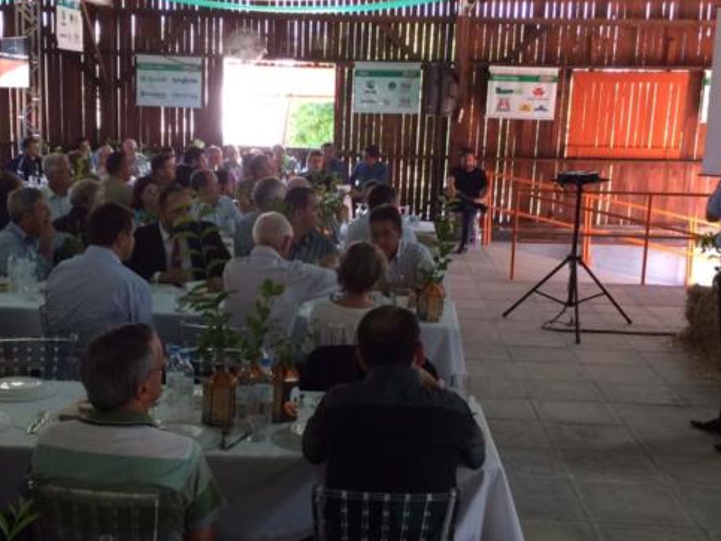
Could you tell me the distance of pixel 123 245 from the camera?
461 cm

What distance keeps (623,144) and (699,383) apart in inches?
352

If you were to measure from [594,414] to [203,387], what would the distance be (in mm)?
3464

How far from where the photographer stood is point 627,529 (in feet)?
14.8

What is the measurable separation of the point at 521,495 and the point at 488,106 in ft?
36.1

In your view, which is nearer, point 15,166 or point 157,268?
point 157,268

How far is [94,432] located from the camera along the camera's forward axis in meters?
2.53

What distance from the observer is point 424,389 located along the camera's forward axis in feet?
9.11

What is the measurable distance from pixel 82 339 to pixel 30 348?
0.39 m

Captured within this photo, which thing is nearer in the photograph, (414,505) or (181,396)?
(414,505)

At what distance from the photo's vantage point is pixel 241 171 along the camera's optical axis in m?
12.7

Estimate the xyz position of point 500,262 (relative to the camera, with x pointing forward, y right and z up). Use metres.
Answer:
(11.99, 1.71, 0.10)

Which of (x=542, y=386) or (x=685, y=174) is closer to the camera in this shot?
(x=542, y=386)

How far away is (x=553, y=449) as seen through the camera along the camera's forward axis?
18.2ft

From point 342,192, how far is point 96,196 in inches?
176

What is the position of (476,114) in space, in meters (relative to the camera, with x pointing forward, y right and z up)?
(15.48, 1.82, 2.44)

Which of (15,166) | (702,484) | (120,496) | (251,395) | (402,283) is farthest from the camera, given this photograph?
(15,166)

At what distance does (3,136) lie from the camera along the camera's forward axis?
16.1 m

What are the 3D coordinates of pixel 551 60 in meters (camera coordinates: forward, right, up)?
(15.22, 2.92, 3.20)

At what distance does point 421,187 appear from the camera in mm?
15996

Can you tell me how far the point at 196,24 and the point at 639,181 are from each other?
24.3ft

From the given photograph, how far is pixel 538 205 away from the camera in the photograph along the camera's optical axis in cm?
1570

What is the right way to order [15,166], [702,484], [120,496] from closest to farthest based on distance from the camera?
[120,496]
[702,484]
[15,166]
